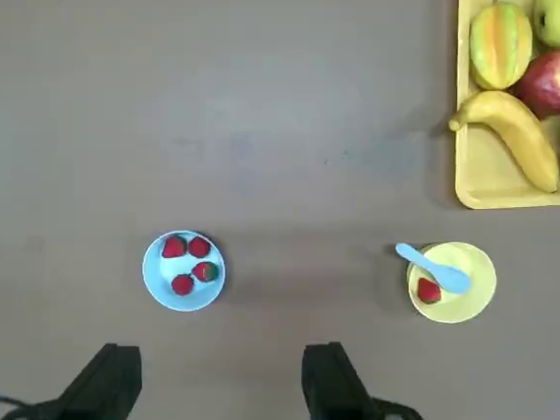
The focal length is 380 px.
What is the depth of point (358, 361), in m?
0.605
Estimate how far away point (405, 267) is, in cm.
57.7
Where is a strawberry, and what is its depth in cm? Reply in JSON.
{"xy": [205, 271], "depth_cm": 55.1}
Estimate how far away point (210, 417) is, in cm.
63.6
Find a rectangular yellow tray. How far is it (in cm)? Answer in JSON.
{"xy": [491, 181], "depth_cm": 54.5}
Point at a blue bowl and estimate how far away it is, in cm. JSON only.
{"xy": [160, 271], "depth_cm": 57.5}
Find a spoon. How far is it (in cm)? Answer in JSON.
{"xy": [452, 279], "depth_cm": 54.5}
